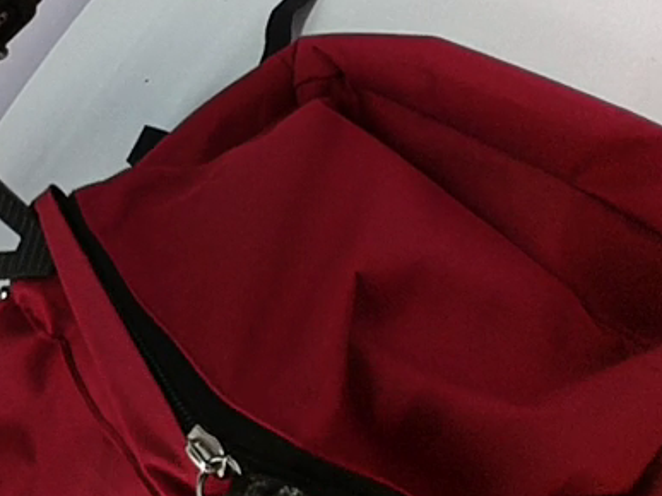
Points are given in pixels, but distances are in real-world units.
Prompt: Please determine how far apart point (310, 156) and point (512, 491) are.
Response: 154 mm or so.

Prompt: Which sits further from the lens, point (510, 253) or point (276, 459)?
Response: Point (510, 253), it's more distant.

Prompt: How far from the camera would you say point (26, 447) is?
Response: Close to 181 mm.

